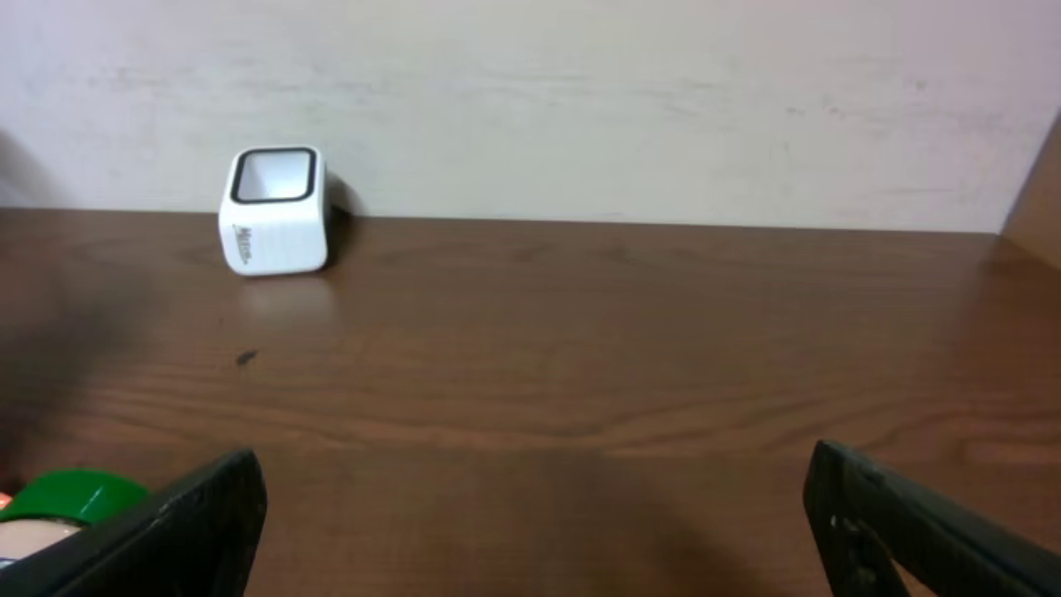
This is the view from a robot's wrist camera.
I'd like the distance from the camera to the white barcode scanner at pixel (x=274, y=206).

0.470 metres, roughly.

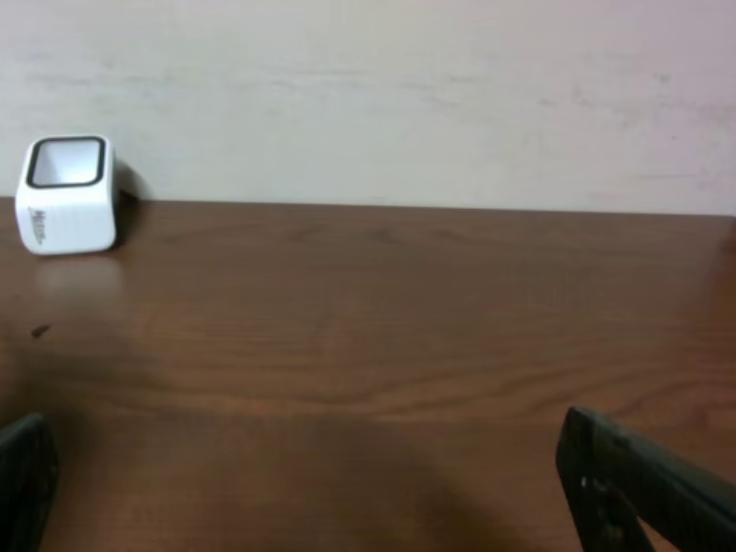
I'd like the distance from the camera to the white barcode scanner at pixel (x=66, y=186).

0.476 metres, roughly.

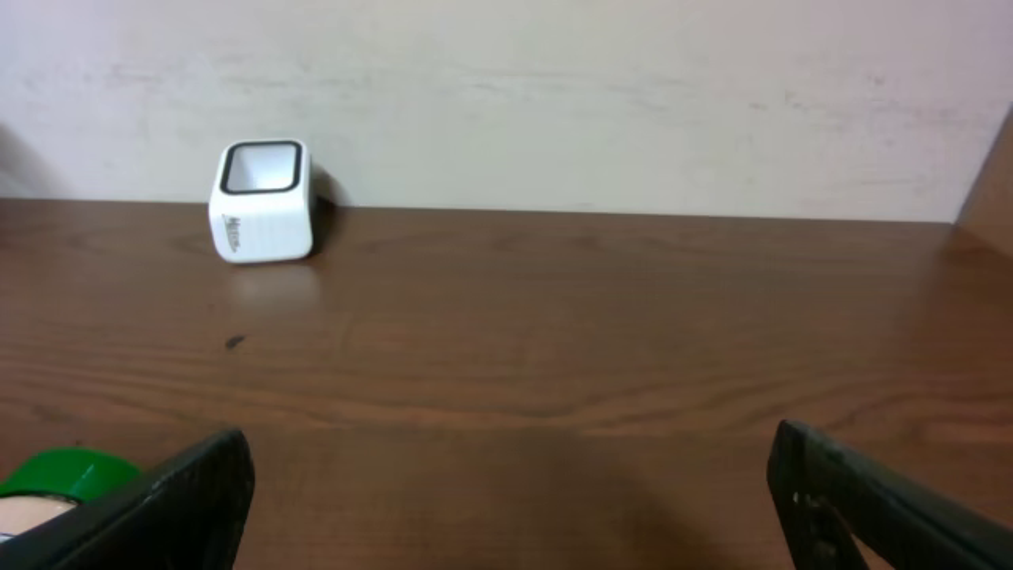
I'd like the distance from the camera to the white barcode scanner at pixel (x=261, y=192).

0.476 metres, roughly.

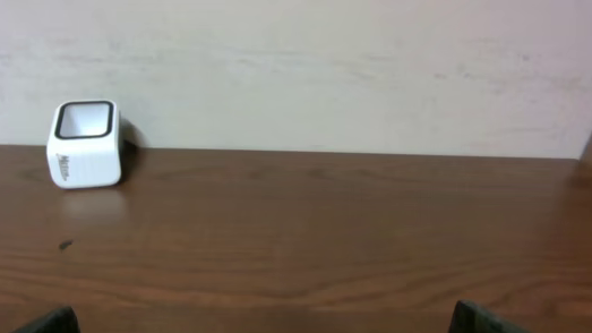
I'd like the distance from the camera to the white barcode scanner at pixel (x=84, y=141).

0.469 metres, roughly.

